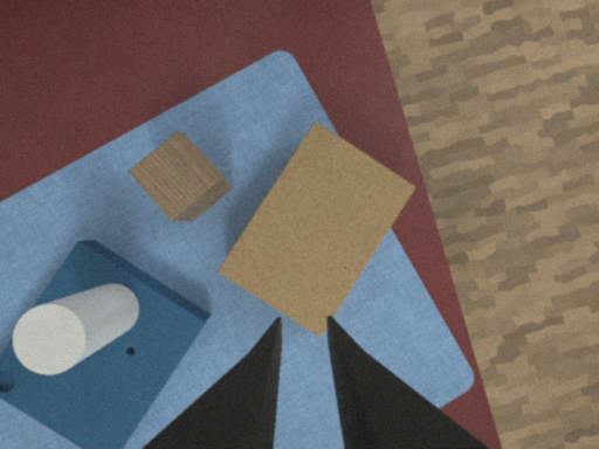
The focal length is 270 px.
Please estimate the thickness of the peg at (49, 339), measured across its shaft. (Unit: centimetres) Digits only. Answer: 5
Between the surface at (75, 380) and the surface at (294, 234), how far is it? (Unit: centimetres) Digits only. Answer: 24
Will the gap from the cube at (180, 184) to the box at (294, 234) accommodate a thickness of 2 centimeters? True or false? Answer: true
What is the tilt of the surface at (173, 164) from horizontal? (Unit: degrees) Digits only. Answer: 0
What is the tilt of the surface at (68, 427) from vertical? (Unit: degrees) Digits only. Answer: 90
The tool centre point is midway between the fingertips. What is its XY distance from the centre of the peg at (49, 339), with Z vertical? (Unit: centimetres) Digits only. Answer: 17
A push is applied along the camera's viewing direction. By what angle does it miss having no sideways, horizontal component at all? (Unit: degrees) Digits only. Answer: 2
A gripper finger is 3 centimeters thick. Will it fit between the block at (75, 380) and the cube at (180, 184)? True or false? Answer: true
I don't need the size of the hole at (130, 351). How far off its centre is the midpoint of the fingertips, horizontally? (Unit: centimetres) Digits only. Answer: 17
